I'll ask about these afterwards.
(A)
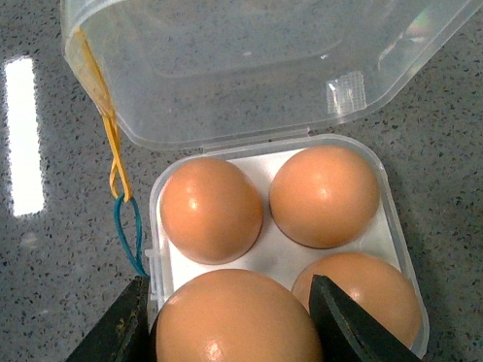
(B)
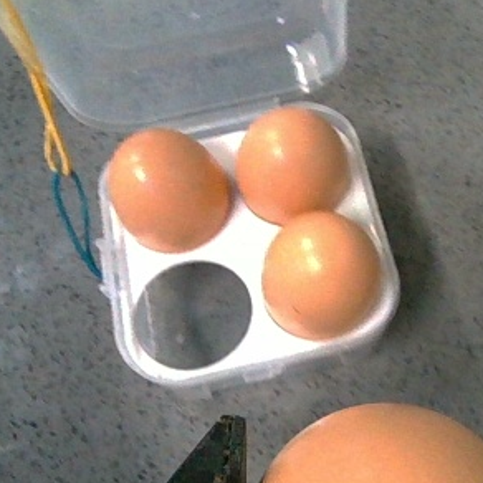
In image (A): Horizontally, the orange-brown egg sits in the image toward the right.
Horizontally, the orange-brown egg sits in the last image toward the left.
